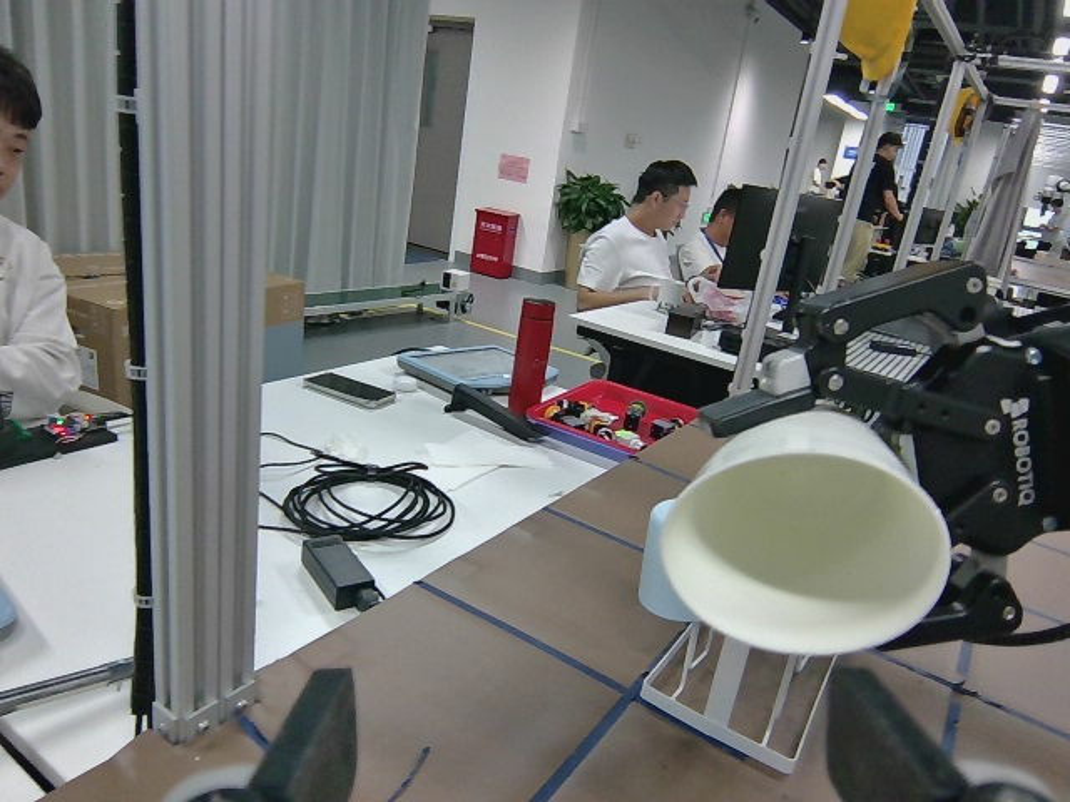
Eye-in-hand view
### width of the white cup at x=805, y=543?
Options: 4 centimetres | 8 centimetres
8 centimetres

